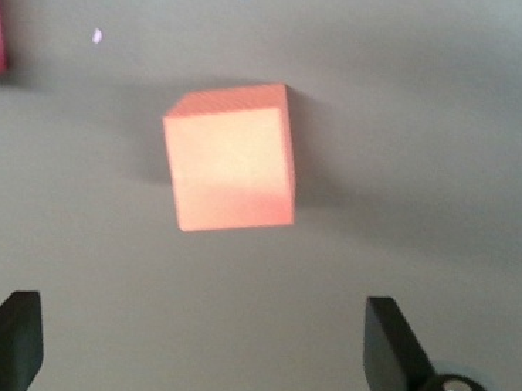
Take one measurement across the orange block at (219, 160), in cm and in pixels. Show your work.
True span ≈ 6.3 cm
Edge pixels: (169, 165), (291, 153)
Span in pixels = √((291 − 169)² + (165 − 153)²) = 123 px
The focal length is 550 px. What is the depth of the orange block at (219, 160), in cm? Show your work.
Depth = focal length × true span ÷ span in pixels = 550 × 6.3 ÷ 123 = 28.2 cm
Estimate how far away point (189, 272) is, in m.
0.36
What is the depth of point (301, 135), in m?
0.33
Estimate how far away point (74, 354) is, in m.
0.39
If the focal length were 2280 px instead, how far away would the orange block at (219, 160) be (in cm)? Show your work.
Depth = focal length × true span ÷ span in pixels = 2280 × 6.3 ÷ 123 = 116.8 cm
